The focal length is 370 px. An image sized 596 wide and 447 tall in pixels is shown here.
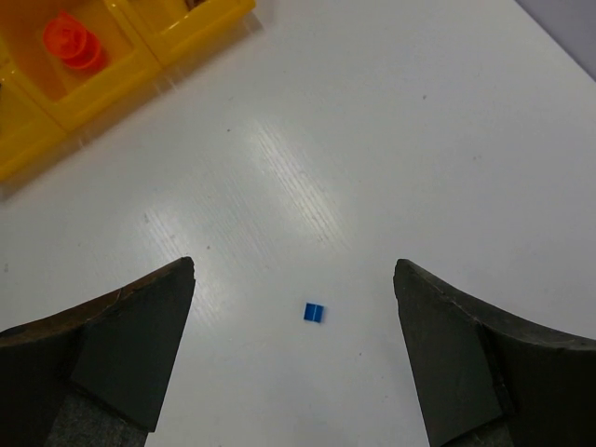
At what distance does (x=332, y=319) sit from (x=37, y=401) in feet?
0.960

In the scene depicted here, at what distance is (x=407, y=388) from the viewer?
0.323m

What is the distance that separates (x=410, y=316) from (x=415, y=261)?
0.230 metres

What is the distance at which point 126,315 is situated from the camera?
0.095m

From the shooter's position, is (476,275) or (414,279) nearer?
(414,279)

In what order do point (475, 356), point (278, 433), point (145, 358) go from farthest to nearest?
point (278, 433) > point (145, 358) > point (475, 356)

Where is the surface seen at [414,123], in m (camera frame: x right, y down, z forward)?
(0.111, -0.100, 0.371)

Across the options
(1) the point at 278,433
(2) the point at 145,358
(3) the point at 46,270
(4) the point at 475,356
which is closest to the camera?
(4) the point at 475,356

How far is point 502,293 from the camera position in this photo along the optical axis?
0.331 metres

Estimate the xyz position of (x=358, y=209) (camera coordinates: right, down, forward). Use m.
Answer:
(0.052, -0.012, 0.360)

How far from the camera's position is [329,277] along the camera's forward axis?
34.9cm

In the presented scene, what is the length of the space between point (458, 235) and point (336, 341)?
0.152 meters

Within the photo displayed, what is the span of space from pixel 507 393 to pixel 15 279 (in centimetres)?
46.8

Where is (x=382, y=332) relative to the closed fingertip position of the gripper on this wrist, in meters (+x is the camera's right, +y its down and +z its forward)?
(0.076, 0.084, 0.186)

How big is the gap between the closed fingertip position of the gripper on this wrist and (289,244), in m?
0.211

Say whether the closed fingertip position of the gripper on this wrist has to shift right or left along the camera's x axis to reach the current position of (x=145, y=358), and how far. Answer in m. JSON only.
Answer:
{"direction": "left", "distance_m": 0.042}

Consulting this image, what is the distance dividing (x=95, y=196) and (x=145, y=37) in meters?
0.173

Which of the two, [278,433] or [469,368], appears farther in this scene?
[278,433]

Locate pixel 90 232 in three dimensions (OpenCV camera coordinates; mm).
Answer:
(-227, 11, 383)

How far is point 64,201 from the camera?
39.4cm

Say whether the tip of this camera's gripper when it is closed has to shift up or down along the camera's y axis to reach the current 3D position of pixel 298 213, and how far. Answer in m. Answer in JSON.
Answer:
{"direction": "up", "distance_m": 0.026}

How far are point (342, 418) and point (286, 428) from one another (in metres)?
0.051

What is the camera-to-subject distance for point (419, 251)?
346 mm

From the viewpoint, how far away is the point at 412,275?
0.404 feet

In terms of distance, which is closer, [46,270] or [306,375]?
[306,375]

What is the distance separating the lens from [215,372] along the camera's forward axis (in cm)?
34.3

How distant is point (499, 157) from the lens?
0.356 meters
